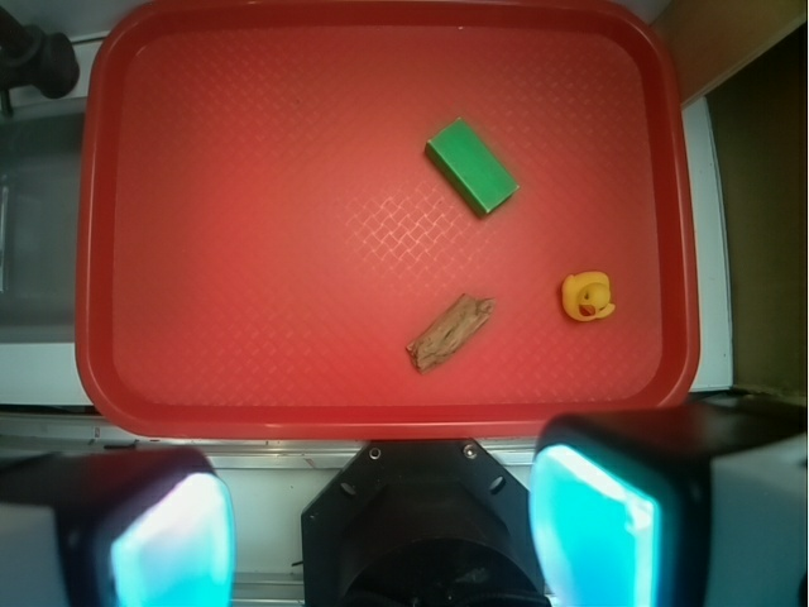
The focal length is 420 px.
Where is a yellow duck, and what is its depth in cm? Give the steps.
Location: (587, 297)
Edge pixels: (562, 301), (610, 292)
Apparent size = sqrt((610 - 562)^2 + (301 - 292)^2) = 49 px
Real size: about 3.1 cm
Depth = focal length * real size / apparent size = 420 * 3.1 / 49 = 26.6 cm
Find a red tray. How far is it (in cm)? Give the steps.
Location: (253, 229)
Edge pixels: (80, 220), (690, 220)
Apparent size = 690 - 80 = 610 px
Real size: about 40.3 cm
Depth = focal length * real size / apparent size = 420 * 40.3 / 610 = 27.7 cm
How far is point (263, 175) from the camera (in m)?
0.274
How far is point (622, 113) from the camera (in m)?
0.291
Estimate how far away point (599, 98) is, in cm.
29.1
